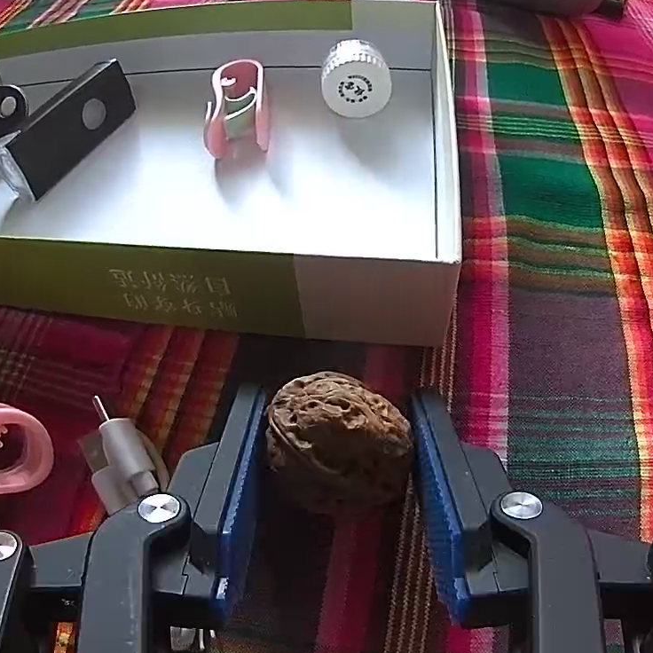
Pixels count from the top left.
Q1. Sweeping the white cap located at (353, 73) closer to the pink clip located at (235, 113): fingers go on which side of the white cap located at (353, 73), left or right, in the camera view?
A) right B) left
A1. A

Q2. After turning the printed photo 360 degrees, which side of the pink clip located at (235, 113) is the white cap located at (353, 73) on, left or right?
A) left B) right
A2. B

